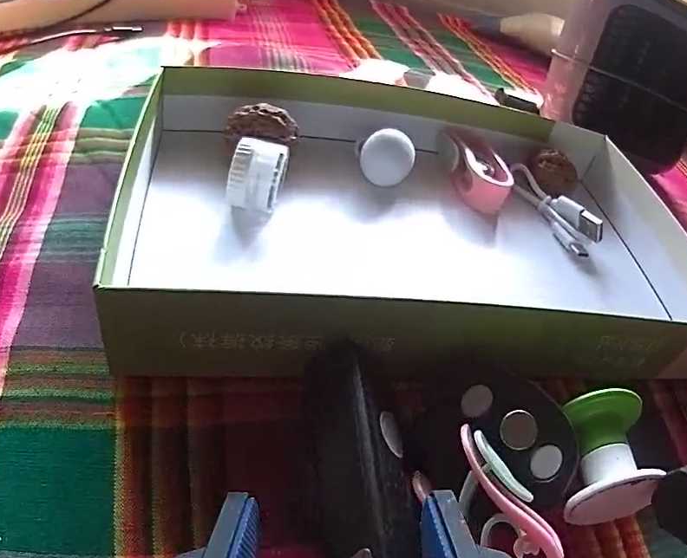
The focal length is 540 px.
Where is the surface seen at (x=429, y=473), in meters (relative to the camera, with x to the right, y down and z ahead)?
(0.023, 0.052, 0.135)

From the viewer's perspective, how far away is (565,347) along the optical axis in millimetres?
163

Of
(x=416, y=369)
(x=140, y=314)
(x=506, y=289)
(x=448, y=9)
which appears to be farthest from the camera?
(x=448, y=9)

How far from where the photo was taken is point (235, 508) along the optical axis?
0.339 ft

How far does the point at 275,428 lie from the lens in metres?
0.14

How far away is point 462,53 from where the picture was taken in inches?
17.56

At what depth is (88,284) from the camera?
0.17 metres

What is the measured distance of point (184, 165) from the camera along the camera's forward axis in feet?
0.73

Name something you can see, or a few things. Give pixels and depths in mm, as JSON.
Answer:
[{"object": "pink clip", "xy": [547, 541], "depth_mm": 110}, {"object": "green-and-white spool", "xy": [603, 454], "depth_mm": 136}, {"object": "black remote", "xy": [360, 484], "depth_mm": 115}, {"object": "black disc", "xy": [503, 437], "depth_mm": 133}, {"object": "shallow green box", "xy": [408, 350], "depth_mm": 152}]

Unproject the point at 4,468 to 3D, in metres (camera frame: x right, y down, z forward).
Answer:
(-0.092, 0.047, 0.117)

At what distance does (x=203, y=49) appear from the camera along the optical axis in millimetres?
326

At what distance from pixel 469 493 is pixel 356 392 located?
40 mm

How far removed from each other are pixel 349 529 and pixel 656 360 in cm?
14.1

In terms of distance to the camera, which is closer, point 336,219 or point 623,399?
point 623,399

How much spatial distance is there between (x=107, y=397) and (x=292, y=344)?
5.6 cm

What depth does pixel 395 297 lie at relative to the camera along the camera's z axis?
0.446 feet

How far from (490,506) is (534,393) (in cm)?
3.5

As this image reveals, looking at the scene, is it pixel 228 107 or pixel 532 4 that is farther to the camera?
pixel 532 4
